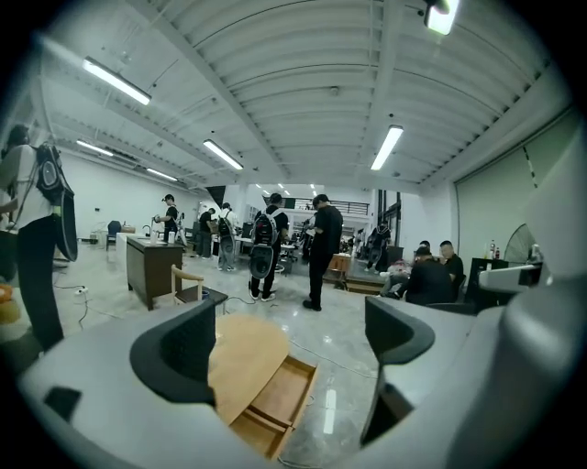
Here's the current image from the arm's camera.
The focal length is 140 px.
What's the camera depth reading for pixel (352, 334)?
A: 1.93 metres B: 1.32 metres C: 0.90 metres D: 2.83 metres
B
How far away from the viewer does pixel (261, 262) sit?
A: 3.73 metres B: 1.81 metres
B
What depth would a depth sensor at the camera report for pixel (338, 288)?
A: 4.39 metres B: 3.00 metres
B
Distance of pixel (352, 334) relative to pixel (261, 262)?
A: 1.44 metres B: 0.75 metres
A
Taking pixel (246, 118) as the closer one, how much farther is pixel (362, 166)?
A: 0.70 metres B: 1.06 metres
B
